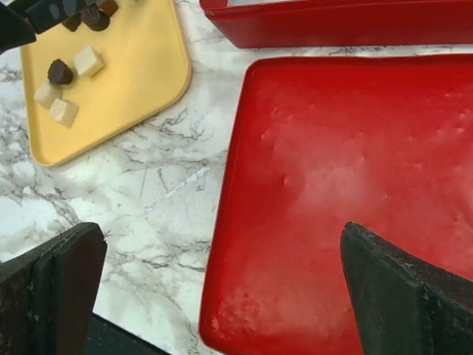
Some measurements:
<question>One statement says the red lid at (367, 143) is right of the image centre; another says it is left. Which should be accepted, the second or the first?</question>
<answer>the first</answer>
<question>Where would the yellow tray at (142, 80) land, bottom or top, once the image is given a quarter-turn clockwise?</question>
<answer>top</answer>
